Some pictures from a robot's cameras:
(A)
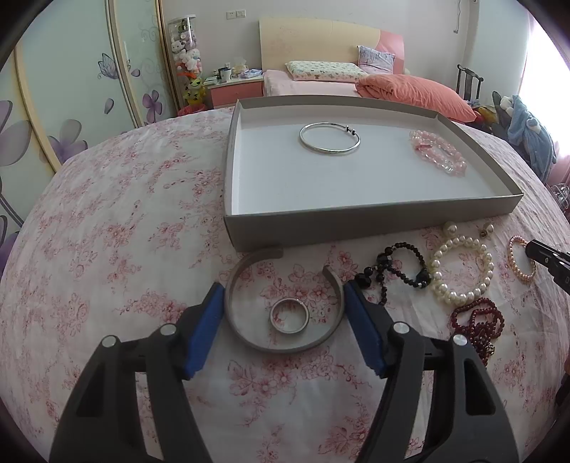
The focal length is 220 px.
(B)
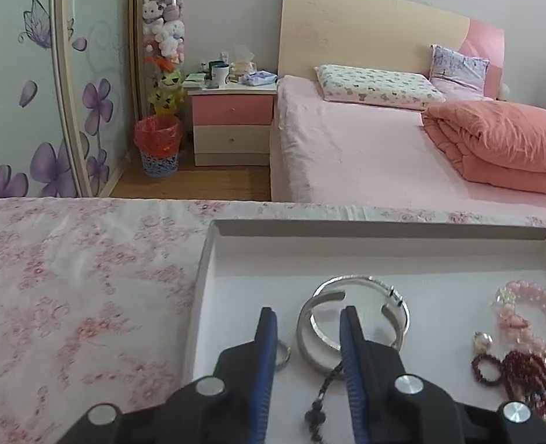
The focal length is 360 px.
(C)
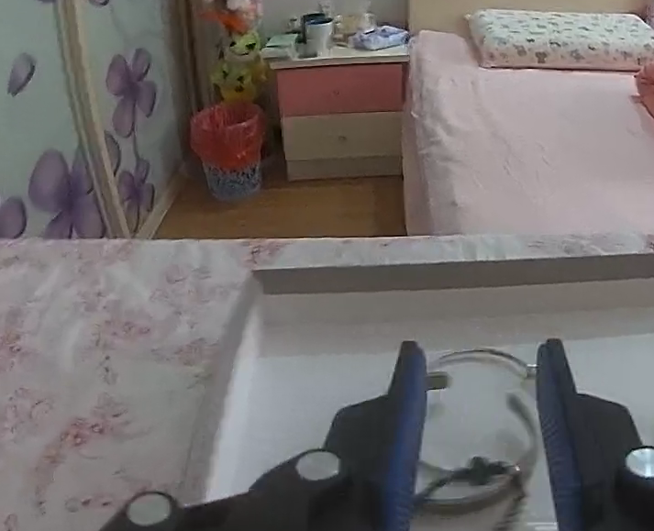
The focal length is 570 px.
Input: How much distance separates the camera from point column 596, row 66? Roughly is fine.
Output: 1536 mm
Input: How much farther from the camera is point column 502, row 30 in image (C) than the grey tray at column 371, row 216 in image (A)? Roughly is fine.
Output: 1514 mm
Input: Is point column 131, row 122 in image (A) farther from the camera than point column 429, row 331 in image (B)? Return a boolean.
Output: True
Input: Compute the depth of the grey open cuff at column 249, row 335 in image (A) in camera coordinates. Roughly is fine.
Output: 109 mm
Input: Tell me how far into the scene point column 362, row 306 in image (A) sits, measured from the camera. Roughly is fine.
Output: 91 mm
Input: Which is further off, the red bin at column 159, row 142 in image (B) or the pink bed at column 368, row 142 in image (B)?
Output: The red bin
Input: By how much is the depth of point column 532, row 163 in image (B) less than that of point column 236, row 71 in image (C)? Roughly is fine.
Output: 1014 mm
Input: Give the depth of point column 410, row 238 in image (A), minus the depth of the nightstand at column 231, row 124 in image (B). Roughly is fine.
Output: -1740 mm
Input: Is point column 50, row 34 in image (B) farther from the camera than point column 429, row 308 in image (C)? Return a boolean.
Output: True
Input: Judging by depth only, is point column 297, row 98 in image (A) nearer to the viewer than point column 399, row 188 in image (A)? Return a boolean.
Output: False
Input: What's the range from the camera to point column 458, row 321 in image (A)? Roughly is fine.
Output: 103 mm
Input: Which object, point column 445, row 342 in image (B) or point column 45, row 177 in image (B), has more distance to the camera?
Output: Point column 45, row 177 in image (B)
